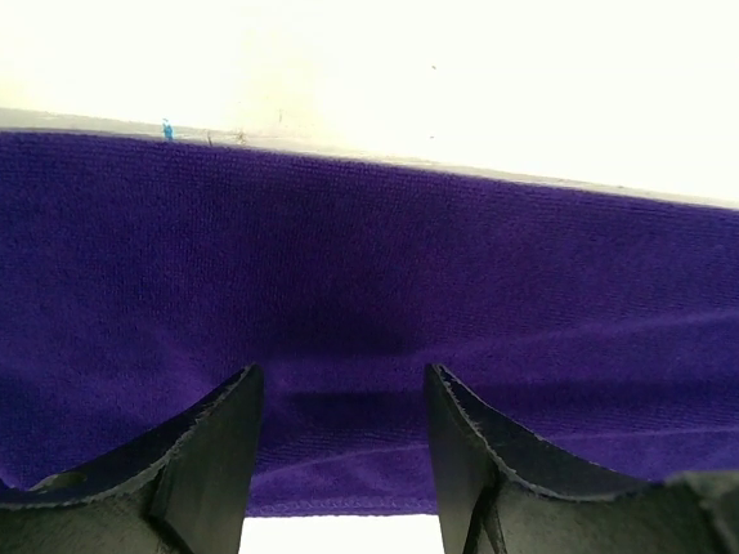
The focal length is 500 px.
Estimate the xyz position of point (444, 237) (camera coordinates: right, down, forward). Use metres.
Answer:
(0.021, -0.011, 0.142)

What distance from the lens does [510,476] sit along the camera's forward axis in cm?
7.0

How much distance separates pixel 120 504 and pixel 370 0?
0.378 ft

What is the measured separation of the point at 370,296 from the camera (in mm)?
148

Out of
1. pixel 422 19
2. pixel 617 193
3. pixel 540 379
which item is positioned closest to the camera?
pixel 422 19

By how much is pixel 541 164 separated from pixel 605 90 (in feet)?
0.08

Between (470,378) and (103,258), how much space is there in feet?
0.38

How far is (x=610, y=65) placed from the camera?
5.21 inches

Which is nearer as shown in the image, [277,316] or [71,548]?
[71,548]

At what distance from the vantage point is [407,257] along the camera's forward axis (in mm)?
143

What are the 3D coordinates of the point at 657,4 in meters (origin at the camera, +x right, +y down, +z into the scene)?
(0.073, -0.069, 0.127)

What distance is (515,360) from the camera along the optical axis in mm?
167

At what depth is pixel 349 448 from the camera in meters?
0.17

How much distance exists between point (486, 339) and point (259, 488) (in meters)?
0.10

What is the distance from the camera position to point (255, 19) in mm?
120

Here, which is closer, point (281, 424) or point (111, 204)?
point (111, 204)

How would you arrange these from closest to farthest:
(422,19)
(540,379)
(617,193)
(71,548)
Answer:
(71,548) < (422,19) < (617,193) < (540,379)

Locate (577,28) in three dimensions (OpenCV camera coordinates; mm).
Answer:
(53, -63, 128)

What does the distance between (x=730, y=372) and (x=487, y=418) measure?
0.13 metres

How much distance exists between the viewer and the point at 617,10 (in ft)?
0.41

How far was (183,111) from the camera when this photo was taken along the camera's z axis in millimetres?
128

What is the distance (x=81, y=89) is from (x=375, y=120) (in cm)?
7.3

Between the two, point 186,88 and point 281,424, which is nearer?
point 186,88
